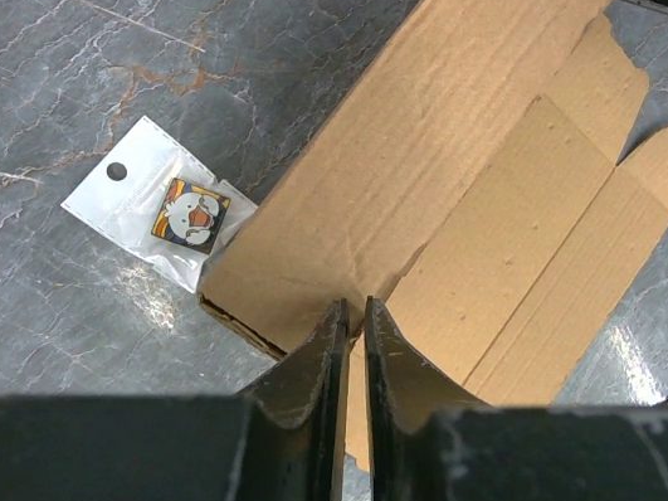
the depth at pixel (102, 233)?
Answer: 0.22 m
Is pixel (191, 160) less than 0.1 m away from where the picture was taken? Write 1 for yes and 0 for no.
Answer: 0
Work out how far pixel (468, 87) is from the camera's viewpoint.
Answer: 0.15 m
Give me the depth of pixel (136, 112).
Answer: 0.22 m
